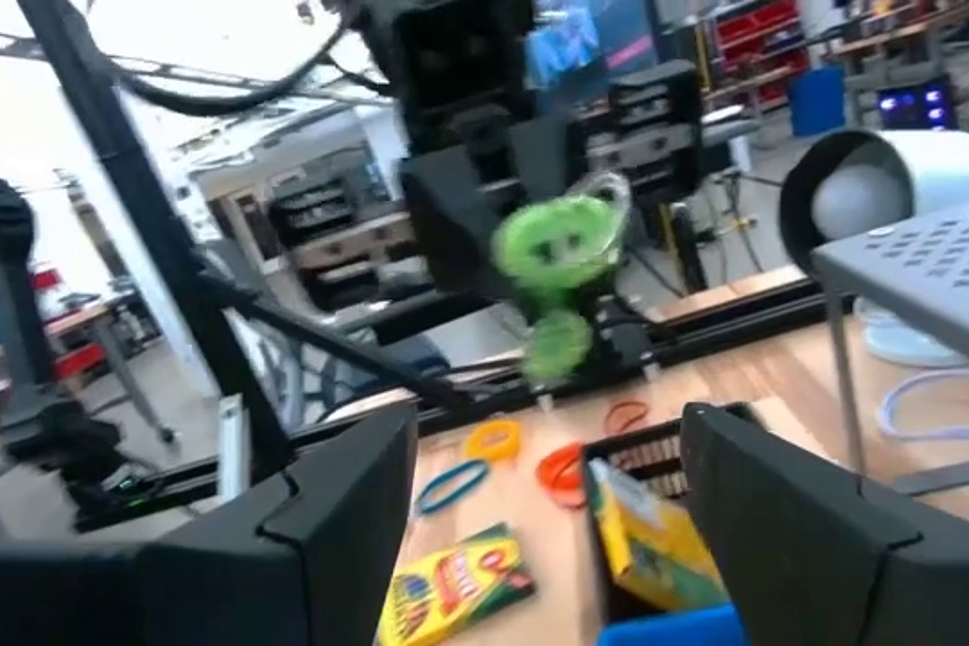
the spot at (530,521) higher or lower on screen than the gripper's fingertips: Lower.
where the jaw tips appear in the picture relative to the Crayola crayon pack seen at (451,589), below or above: Above.
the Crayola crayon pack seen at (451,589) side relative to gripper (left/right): Left.
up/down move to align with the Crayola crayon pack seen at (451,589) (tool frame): 9.1 inches down.
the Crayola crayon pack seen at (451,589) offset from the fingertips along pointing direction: 7.5 inches.
